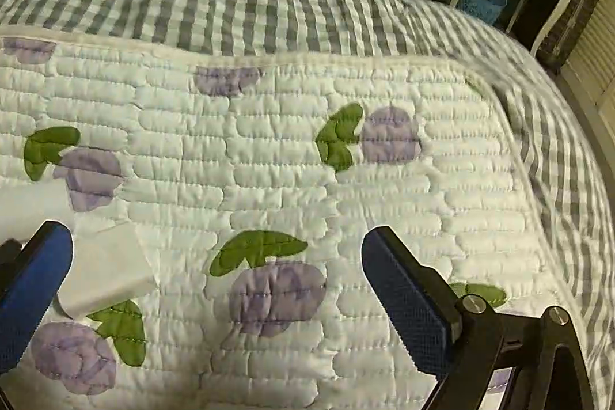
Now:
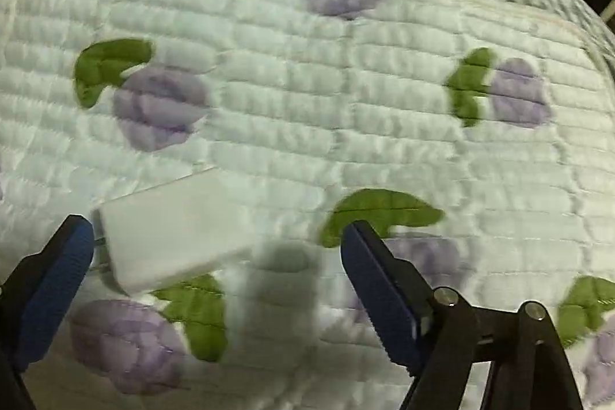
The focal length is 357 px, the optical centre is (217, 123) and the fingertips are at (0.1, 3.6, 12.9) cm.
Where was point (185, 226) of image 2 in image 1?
[110, 265]
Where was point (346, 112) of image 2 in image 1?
[230, 172]
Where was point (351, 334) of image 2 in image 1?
[240, 341]
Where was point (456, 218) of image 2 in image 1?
[318, 247]
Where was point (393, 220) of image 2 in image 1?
[267, 253]
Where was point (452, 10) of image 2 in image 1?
[323, 75]
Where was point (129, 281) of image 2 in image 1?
[71, 307]
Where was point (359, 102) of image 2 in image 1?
[240, 163]
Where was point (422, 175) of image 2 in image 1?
[295, 216]
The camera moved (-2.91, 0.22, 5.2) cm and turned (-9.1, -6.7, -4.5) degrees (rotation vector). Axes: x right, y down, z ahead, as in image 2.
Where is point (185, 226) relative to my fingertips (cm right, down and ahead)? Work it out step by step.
Same point in image 1: (110, 265)
Lens distortion: too large to triangulate
Depth by eye ~ 13.1 cm
Right of the camera = (x - centre x) * depth / focal length = (185 - 217) * 13.1 / 357 = -1.2 cm
Down from the camera = (y - centre y) * depth / focal length = (226 - 123) * 13.1 / 357 = 3.8 cm
From the fingertips = (right, down, depth) - fingertips = (-1.2, 3.8, 13.1) - (0.1, 3.6, 12.9) = (-1.3, 0.2, 0.2) cm
Would closing now pinch that exact spot? yes
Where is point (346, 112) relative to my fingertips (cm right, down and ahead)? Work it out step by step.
Same point in image 1: (230, 172)
Lens distortion: too large to triangulate
Depth by eye ~ 16.1 cm
Right of the camera ~ 6.1 cm
Down from the camera ~ -0.5 cm
From the fingertips = (right, down, depth) - fingertips = (6.1, -0.5, 16.1) - (0.1, 3.6, 12.9) = (6.0, -4.1, 3.2) cm
Would closing now pinch that exact spot? no
